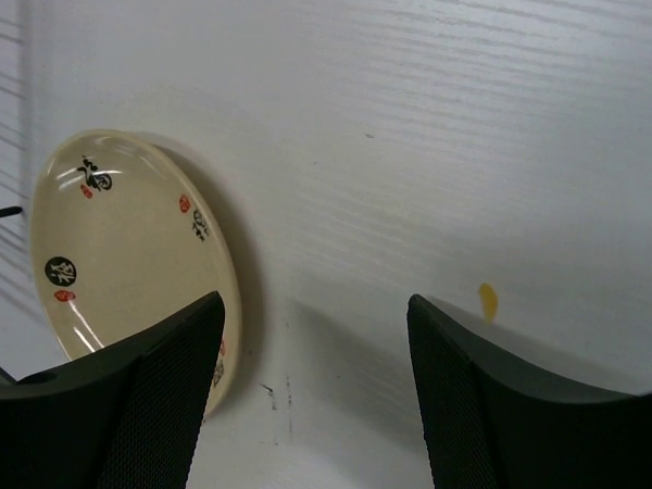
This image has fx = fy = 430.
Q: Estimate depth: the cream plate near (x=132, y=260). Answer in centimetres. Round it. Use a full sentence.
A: The cream plate near (x=132, y=260) is at a depth of 23 centimetres.
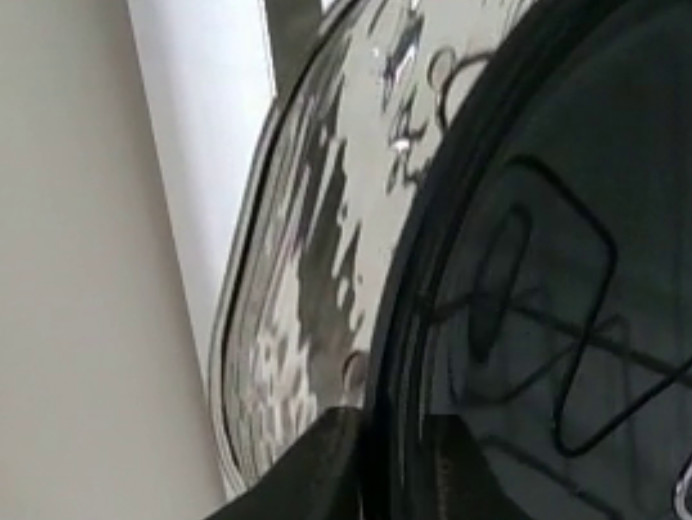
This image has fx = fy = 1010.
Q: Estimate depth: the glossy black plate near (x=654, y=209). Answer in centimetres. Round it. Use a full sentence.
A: The glossy black plate near (x=654, y=209) is at a depth of 16 centimetres.
